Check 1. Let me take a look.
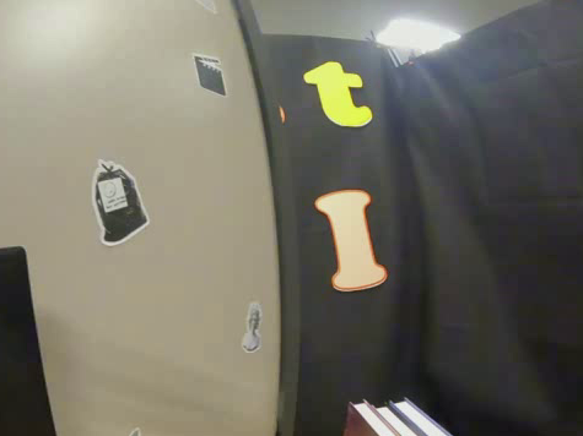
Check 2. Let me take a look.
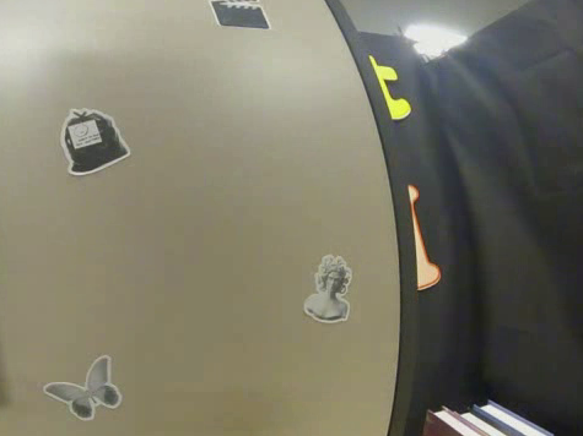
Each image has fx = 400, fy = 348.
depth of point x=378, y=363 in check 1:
1.06 m
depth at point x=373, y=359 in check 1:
1.06 m
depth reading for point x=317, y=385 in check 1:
1.01 m
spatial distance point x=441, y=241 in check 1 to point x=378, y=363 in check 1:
0.42 m
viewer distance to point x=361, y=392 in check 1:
1.03 m
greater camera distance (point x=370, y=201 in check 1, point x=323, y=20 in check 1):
Point x=323, y=20 in check 1
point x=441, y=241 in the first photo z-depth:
1.11 m
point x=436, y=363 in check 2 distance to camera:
0.94 m
